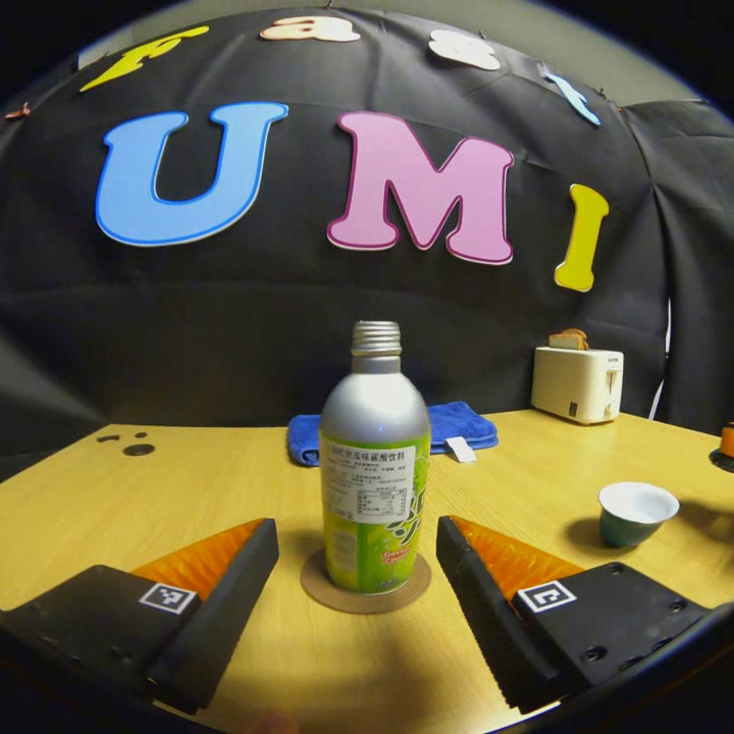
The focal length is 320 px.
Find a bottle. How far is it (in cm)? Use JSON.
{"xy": [374, 480], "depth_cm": 15.1}
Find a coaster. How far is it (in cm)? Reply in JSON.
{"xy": [365, 591], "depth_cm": 16.4}
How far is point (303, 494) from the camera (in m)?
0.330
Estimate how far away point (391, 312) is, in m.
0.537
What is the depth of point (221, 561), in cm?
9.5
